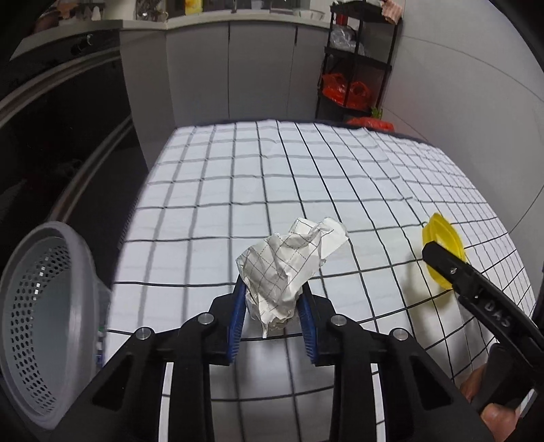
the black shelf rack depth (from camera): 61.0 cm.
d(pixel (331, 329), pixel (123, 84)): 86.9 cm.
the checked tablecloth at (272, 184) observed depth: 24.9 cm.
